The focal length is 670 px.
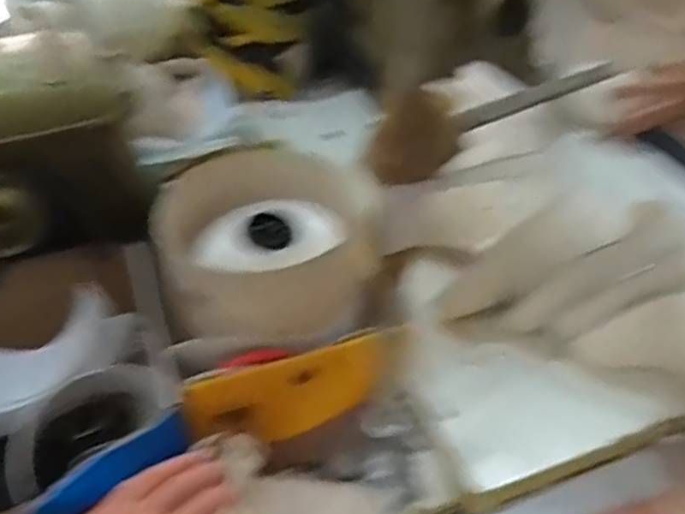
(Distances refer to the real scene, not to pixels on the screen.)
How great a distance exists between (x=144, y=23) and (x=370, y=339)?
0.777m

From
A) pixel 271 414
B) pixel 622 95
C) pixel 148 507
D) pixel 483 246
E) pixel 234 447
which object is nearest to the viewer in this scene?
pixel 148 507

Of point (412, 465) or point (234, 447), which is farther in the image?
point (412, 465)

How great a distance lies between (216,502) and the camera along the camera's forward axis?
0.454 metres

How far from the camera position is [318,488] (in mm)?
575

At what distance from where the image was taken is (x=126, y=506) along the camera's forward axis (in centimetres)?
42.3

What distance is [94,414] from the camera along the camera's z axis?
67.2cm

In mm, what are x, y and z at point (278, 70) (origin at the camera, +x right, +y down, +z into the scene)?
(-110, -318, 1146)

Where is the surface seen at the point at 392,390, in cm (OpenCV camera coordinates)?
(4.9, 13.2, 67.2)

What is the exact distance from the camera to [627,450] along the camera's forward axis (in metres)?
0.705

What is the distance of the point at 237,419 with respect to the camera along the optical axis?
2.084ft

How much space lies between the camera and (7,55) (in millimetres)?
721

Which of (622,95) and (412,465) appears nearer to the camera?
(412,465)

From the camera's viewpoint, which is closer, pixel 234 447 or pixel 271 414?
pixel 234 447

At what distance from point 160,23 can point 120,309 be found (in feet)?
2.065

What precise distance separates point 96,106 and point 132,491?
43.5cm

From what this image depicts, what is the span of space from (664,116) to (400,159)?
81.4cm

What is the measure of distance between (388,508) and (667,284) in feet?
1.139

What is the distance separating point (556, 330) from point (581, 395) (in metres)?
0.070

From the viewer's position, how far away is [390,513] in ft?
2.064

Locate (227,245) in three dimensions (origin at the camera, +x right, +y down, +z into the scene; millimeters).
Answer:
(-116, -12, 671)

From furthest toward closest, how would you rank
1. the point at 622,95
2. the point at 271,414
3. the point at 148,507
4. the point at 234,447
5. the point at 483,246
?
the point at 622,95 > the point at 483,246 > the point at 271,414 > the point at 234,447 > the point at 148,507

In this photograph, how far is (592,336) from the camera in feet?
2.316
